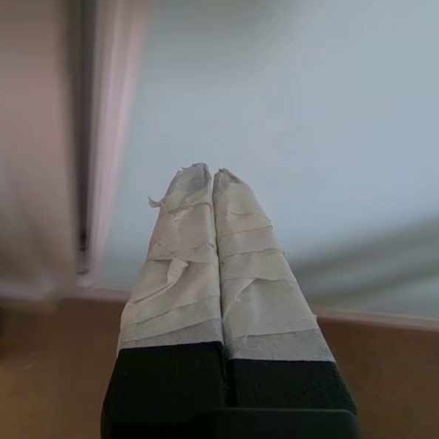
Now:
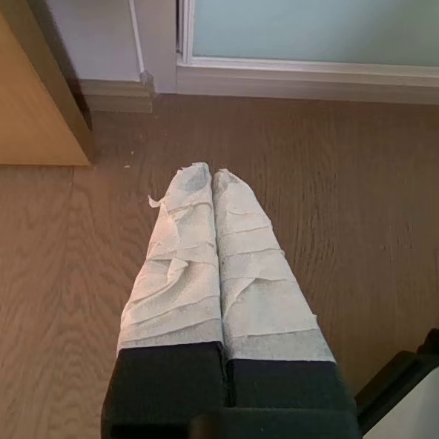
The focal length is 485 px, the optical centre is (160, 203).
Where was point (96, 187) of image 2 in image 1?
[0, 384]
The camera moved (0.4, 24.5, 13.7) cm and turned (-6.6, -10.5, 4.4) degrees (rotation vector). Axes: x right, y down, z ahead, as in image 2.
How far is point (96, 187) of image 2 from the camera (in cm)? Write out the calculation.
Same point in image 1: (0, 384)
Lens distortion: small
Corrected for the turn = (0, 384) rotated by (6.6, 10.5, -4.4) degrees = (109, 325)
Shift in y = 325 - 187 = 138 px
Pixels from centre = 325 - 203 = 122 px
Depth = (focal length * move down - pixels from centre * move ahead) / shift = (485 * 24.5 - 122 * 13.7) / 138 = (11882.5 - 1671.4) / 138 = 10211.1 / 138 = 74.0 cm
